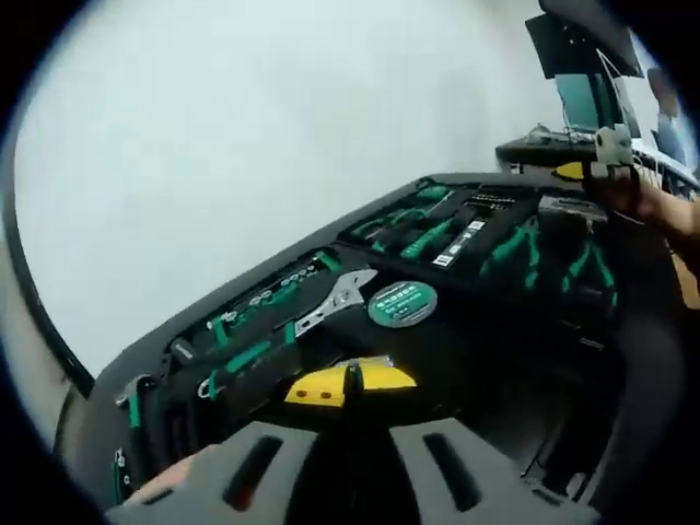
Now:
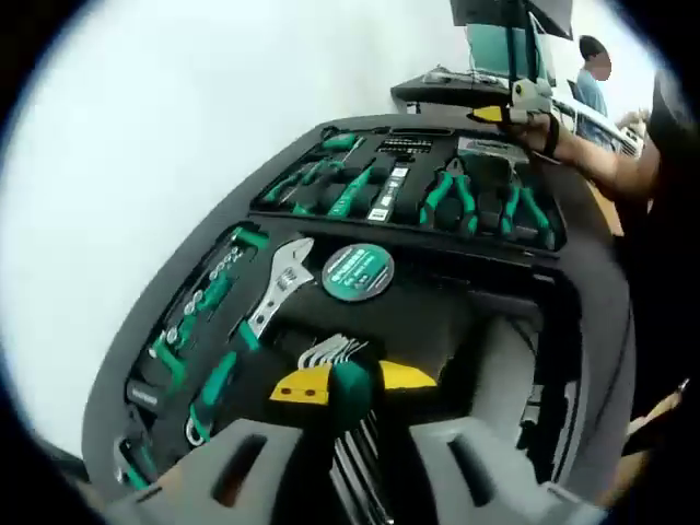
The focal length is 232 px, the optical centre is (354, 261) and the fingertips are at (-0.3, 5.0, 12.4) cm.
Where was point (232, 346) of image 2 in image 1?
[273, 337]
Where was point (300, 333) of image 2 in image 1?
[331, 341]
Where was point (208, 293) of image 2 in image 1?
[276, 295]
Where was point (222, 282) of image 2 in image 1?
[291, 290]
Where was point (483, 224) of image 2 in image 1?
[543, 281]
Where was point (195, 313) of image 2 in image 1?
[258, 306]
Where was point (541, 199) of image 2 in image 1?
[612, 259]
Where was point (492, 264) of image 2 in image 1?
[539, 319]
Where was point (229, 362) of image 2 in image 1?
[262, 347]
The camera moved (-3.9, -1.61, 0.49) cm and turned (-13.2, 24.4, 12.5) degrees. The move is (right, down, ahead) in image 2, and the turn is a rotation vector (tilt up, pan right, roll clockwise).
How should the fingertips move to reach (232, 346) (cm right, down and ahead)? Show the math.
Same point in image 1: (273, 337)
Lens distortion: too large to triangulate
Depth by eye ≈ 14.9 cm
Right of the camera ≈ -9.2 cm
Down from the camera ≈ 6.4 cm
Offset = (right, down, depth) − fingertips = (-9.2, 6.4, 14.9) − (-0.3, 5.0, 12.4) = (-8.9, 1.4, 2.5) cm
Between the fingers? no
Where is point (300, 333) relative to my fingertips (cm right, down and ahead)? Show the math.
Same point in image 1: (331, 341)
Lens distortion: small
With the camera's turn undone = (331, 341) rotated by (13.2, -24.4, -12.5) degrees = (239, 305)
Shift in x = 239 − 300 = -61 px
Pixels from centre = 239 − 354 = -115 px
Depth = (focal length × move right − pixels from centre × move ahead) ÷ shift = (232 × (-3.9) − (-115) × 0.49) ÷ (-61) = (-904.8 − (-56.35)) ÷ (-61) = -848.45 ÷ (-61) = 13.9 cm
Right of the camera ≈ -3.5 cm
Down from the camera ≈ 4.5 cm
Offset = (right, down, depth) − fingertips = (-3.5, 4.5, 13.9) − (-0.3, 5.0, 12.4) = (-3.2, -0.5, 1.5) cm
Between the fingers? maybe
